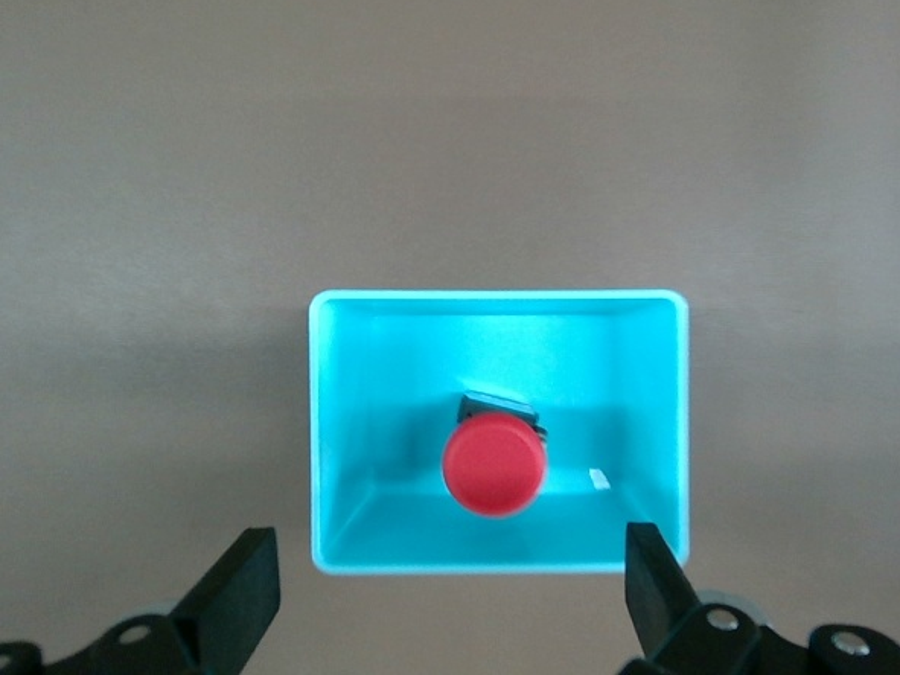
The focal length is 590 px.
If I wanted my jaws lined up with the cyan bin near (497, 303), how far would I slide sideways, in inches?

0.5 in right

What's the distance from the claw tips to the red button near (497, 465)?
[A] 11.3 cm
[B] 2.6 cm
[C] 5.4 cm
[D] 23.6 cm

[C] 5.4 cm

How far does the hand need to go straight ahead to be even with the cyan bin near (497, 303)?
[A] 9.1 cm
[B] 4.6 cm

[A] 9.1 cm

